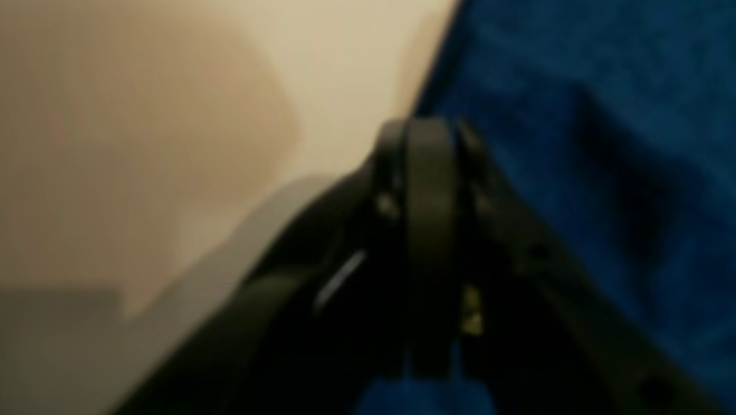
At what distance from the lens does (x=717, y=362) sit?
0.145m

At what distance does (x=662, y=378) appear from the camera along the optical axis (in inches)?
2.40

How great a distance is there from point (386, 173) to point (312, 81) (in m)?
0.059

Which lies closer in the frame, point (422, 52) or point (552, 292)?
point (552, 292)

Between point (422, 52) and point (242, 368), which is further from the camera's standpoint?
point (422, 52)

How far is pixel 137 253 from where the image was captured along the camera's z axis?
153mm

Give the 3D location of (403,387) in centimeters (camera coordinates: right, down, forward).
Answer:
(0.9, 4.3, 14.6)

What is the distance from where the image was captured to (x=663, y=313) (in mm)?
146

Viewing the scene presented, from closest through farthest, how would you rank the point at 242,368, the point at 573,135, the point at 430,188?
the point at 242,368 < the point at 430,188 < the point at 573,135

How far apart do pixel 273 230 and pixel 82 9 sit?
2.84 inches

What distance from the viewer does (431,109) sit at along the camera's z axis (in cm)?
14.8

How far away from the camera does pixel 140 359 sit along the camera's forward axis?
15.3 cm

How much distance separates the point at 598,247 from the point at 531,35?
0.183ft

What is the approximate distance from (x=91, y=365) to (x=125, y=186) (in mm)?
44

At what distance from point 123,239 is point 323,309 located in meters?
0.091

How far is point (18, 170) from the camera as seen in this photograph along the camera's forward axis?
155mm

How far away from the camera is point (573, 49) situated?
0.148m

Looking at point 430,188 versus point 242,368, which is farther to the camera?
point 430,188

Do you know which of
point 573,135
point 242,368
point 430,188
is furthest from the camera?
point 573,135

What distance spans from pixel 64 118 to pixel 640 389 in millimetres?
144

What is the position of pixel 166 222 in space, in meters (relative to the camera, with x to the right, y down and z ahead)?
(-0.048, 0.003, 0.153)

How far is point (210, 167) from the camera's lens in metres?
0.153

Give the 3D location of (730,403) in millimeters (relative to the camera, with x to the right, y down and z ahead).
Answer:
(91, 49, 145)
